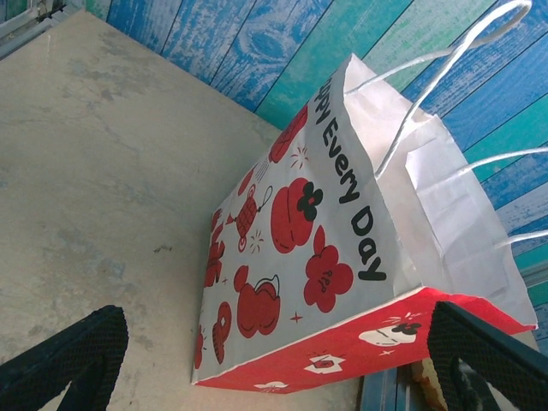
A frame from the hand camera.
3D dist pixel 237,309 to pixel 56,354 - 21.5 centimetres
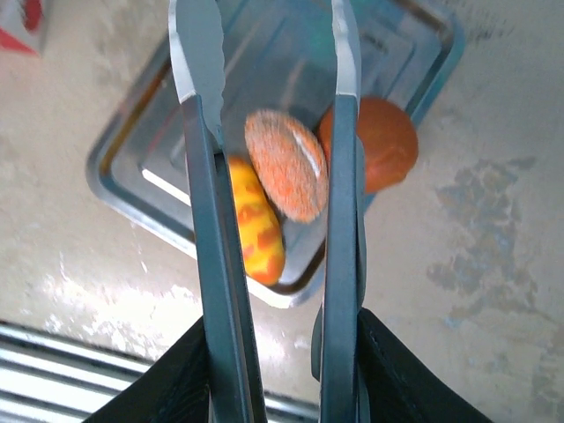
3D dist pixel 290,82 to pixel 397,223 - 18.4 centimetres
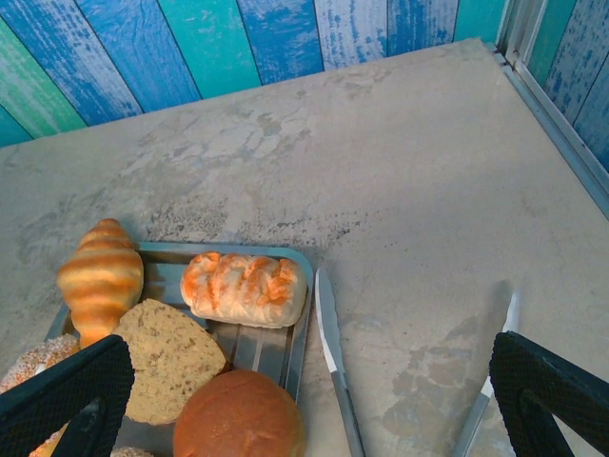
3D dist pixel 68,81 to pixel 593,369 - 68.3 centimetres
